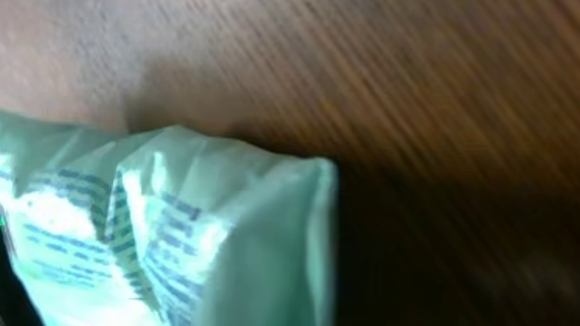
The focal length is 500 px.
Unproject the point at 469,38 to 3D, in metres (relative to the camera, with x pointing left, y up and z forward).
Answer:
(-0.022, 0.015, 0.064)

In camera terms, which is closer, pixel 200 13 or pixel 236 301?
pixel 236 301

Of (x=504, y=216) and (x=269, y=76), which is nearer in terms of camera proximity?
(x=504, y=216)

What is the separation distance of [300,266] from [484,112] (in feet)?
0.103

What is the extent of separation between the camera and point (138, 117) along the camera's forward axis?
5.02 inches

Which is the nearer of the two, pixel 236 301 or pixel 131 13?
pixel 236 301

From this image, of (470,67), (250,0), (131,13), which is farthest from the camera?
(131,13)

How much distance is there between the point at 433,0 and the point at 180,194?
44mm

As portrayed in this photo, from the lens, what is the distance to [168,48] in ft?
0.355

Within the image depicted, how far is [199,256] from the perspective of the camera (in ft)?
0.220

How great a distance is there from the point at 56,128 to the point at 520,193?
0.312ft

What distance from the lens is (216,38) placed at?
0.096 meters

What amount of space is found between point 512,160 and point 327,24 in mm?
32

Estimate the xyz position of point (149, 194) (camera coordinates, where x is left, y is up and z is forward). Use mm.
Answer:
(23, -5, 81)

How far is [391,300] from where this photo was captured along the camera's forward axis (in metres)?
0.089

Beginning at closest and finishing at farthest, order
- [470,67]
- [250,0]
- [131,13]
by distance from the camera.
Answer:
[470,67] < [250,0] < [131,13]

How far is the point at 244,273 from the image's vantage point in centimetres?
6.6

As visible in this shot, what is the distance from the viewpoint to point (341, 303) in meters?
0.099

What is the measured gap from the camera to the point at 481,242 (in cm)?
7.3

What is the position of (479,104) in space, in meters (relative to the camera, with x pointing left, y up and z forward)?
(-0.024, 0.007, 0.066)

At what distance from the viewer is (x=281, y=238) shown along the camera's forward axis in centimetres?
7.0
